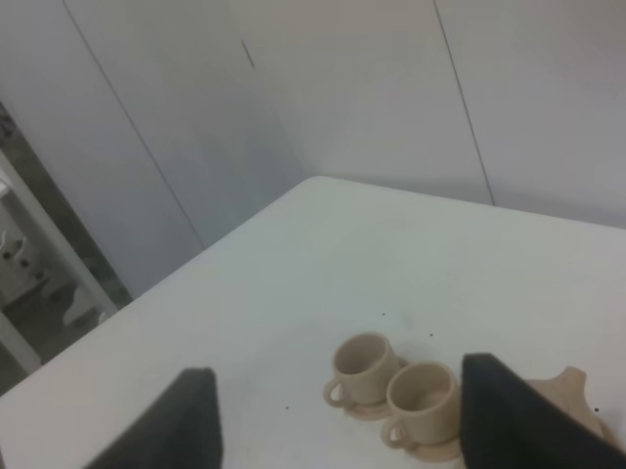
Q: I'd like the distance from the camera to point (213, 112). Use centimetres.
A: ~124.1 cm.
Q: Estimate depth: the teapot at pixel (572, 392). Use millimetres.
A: ~440 mm.
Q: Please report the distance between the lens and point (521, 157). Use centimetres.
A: ~71.0 cm.
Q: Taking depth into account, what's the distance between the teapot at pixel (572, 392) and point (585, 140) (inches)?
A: ~11.8 in.
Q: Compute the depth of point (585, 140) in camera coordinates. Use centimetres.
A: ~62.7 cm.
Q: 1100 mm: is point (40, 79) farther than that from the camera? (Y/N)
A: Y.
